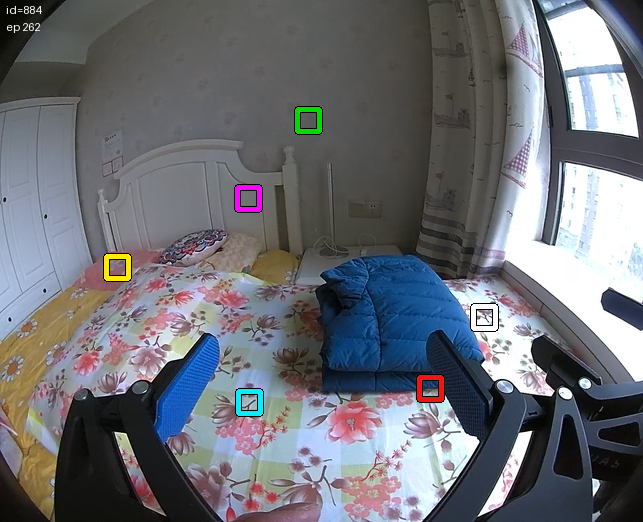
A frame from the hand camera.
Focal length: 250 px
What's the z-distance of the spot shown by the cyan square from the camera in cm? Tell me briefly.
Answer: The camera is 33.3 cm from the spot shown by the cyan square.
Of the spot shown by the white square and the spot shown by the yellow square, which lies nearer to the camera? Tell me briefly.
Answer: It's the spot shown by the white square.
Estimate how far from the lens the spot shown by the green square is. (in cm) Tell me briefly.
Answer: I'd say 111.8 cm.
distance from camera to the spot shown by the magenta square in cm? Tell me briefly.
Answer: Looks like 125.6 cm.
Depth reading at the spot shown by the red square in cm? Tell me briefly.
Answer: That's 33.7 cm.
